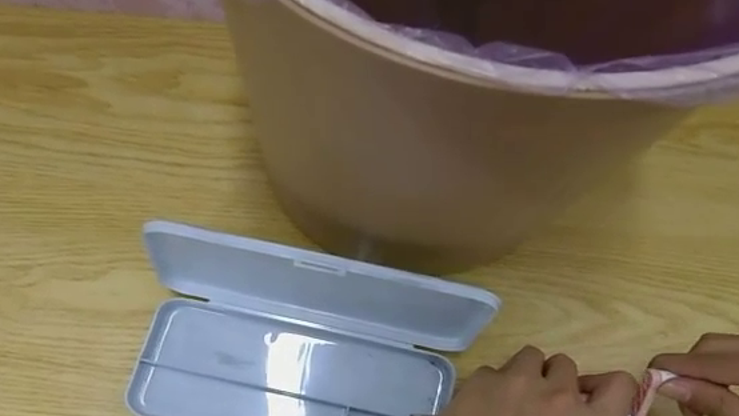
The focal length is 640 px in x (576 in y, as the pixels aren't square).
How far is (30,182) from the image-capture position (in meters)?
0.456

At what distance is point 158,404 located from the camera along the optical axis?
1.280ft

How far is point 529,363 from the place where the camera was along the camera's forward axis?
0.358 m

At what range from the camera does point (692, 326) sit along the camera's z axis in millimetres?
456

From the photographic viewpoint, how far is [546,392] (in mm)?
322

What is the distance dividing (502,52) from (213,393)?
311mm

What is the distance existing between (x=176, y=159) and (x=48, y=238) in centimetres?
10.9

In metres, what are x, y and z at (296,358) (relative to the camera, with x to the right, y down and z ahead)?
(-0.048, 0.109, 0.409)

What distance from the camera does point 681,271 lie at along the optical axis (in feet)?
1.560

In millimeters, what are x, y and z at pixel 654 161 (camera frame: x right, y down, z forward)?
(216, -38, 507)

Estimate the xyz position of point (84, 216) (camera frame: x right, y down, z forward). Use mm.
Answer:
(-202, 7, 448)

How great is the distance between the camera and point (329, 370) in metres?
0.408

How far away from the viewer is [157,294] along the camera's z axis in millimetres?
429

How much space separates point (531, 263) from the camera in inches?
18.43
